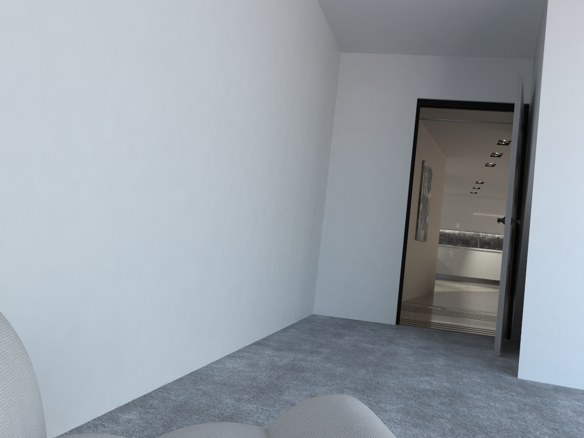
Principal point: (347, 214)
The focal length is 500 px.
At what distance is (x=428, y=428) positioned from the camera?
191cm

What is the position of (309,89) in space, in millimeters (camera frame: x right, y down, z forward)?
(-289, -953, 3848)

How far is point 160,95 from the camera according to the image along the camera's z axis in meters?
1.88

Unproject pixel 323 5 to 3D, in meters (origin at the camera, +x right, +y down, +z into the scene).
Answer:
(-0.19, -1.62, 3.91)

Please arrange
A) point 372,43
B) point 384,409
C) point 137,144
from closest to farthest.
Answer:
point 137,144
point 384,409
point 372,43

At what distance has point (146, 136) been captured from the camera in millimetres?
1810

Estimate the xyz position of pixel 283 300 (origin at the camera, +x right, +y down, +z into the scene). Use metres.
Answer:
(-0.47, 0.63, 3.67)

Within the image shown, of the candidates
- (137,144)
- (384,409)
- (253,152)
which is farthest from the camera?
(253,152)

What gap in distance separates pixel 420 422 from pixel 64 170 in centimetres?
154

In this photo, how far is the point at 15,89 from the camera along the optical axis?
1.25m

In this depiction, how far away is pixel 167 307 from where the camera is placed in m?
2.06

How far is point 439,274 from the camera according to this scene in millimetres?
14584

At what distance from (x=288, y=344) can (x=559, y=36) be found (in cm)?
252

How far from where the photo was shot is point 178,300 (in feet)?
7.05

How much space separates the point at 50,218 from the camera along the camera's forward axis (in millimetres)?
1398

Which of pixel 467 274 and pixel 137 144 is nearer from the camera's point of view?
pixel 137 144

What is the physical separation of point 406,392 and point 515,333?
2.25 metres

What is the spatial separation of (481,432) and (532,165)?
2.11 meters

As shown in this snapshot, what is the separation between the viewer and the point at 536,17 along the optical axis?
3.75 m

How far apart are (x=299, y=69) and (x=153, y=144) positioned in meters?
1.90

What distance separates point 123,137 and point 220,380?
1.17 m

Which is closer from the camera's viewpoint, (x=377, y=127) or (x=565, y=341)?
(x=565, y=341)

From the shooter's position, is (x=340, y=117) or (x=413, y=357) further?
(x=340, y=117)
